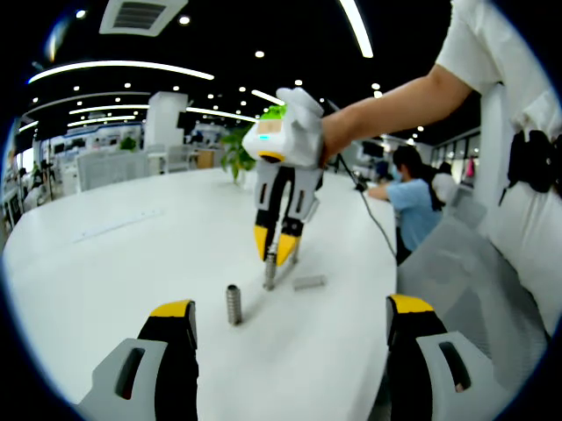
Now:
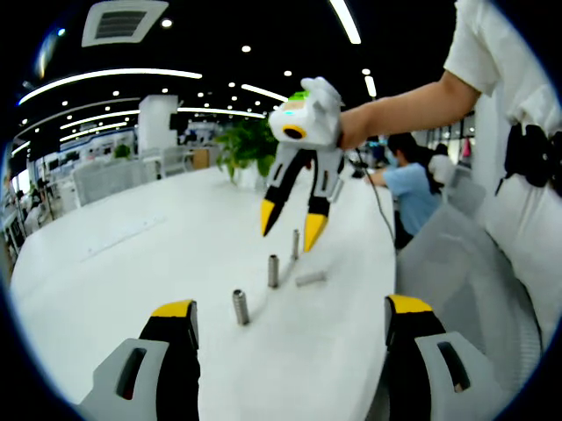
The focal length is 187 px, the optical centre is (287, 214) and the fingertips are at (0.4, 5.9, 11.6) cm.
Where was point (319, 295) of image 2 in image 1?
[317, 299]
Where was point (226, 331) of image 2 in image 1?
[220, 329]
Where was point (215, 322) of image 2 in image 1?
[207, 318]
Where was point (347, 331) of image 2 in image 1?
[345, 335]
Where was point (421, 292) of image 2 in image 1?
[422, 295]
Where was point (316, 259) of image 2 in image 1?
[315, 263]
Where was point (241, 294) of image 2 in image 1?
[236, 291]
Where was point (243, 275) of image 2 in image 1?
[239, 274]
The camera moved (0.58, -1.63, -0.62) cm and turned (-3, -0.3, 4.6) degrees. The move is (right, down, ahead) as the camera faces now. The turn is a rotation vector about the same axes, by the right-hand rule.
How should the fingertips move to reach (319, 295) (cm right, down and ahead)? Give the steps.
Match in image 1: (317, 299)
Lens distortion: small
Without the rotation = (317, 299) rotated by (3, 0.3, -4.6) degrees = (324, 285)
Parallax in y = 285 - 295 = -10 px
Pixels from centre = 285 - 214 = 71 px
Depth = (focal length * move down - pixels from centre * move ahead) / parallax = (187 * (-1.63) - 71 * (-0.62)) / (-10) = (-304.81 - (-44.02)) / (-10) = -260.79 / (-10) = 26.1 cm
Right of the camera: about 4.8 cm
Down from the camera: about 12.3 cm
From the fingertips = (right, down, depth) - fingertips = (4.8, 12.3, 26.1) - (0.4, 5.9, 11.6) = (4.4, 6.4, 14.5) cm
Between the fingers? no
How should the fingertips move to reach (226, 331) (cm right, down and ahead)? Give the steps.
Match in image 1: (220, 329)
Lens distortion: too large to triangulate
Depth: about 19.0 cm
Right of the camera: about -7.5 cm
Down from the camera: about 14.7 cm
From the fingertips = (right, down, depth) - fingertips = (-7.5, 14.7, 19.0) - (0.4, 5.9, 11.6) = (-7.9, 8.8, 7.4) cm
Between the fingers? no
